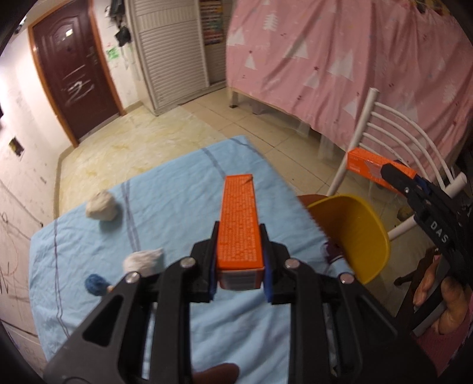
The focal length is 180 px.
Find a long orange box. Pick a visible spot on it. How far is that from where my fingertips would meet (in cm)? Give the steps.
Where the fingertips would meet: at (238, 234), depth ≈ 13.1 cm
Long orange box: at (240, 263), depth ≈ 8.3 cm
Ahead = object depth - fingertip depth = 8.3 - 13.1 = -4.8 cm
Right of the fingertips ≈ 0.1 cm
Down from the fingertips ≈ 0.2 cm
Straight-line distance = √(ahead² + right² + down²) = √((-4.8)² + 0.1² + 0.2²) = 4.8 cm
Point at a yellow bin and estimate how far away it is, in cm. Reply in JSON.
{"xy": [347, 219], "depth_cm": 42.1}
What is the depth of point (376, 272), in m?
0.288
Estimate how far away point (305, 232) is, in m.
0.225
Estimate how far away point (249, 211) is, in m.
0.115
